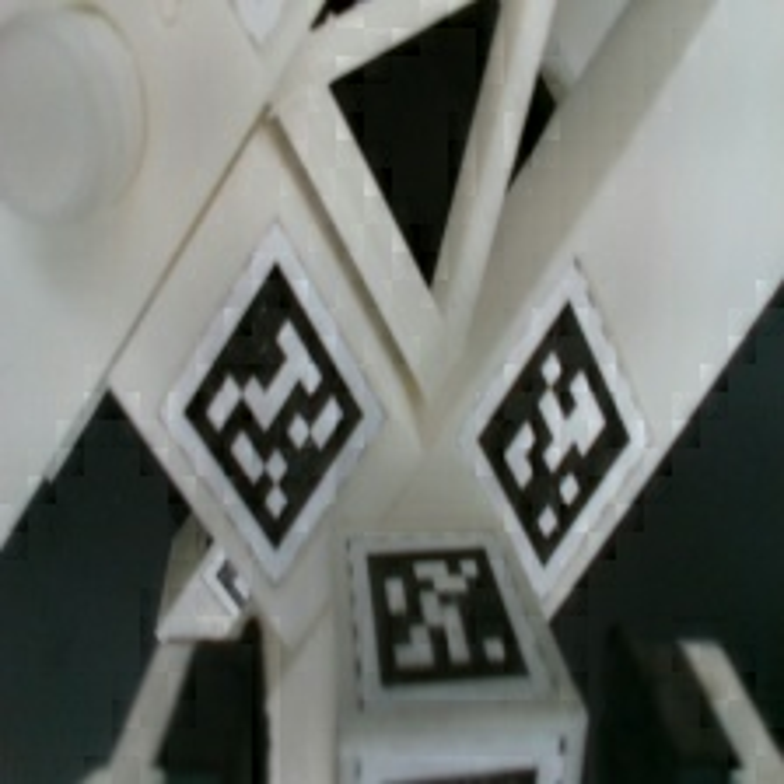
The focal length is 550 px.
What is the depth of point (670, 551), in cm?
22.1
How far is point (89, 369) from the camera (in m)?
0.088
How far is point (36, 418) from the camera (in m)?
0.088
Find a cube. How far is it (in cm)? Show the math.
Location: (449, 666)
Opposite edges: (341, 658), (558, 658)
Size in the image = 558 − 341 = 217 px
True size ≈ 3.2 cm
Depth = focal length × true size ÷ size in the image = 550 × 3.2 ÷ 217 = 8.1 cm
